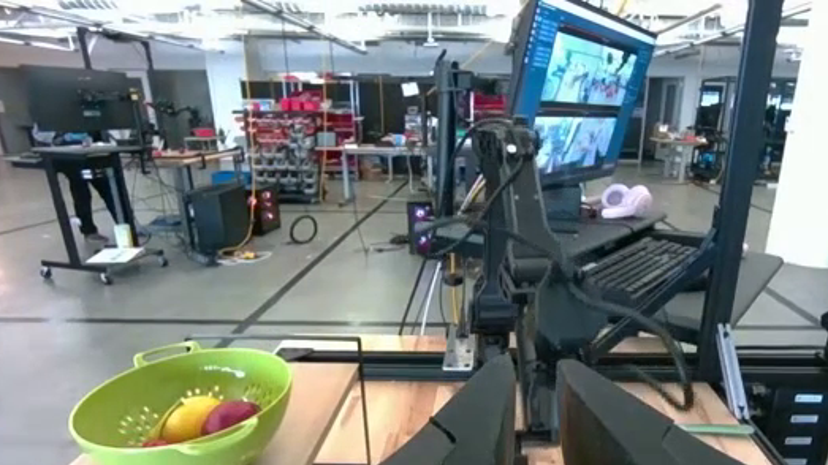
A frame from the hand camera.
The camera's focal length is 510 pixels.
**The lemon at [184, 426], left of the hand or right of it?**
left

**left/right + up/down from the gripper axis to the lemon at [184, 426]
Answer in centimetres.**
left: 24.6, then down: 17.8

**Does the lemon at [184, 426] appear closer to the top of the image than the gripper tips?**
no

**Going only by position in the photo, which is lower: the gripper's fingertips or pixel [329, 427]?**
pixel [329, 427]

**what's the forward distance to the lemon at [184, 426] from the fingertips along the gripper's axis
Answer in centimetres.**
23.6

